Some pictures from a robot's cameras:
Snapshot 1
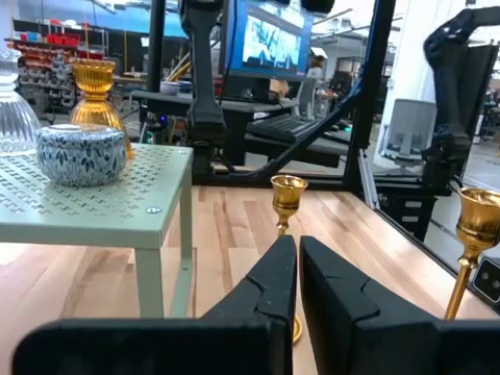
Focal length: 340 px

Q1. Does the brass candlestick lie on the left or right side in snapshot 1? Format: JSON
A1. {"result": "right"}

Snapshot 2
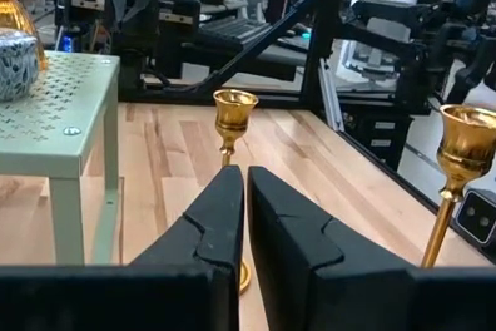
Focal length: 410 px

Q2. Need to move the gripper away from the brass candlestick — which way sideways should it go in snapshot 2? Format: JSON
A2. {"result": "left"}

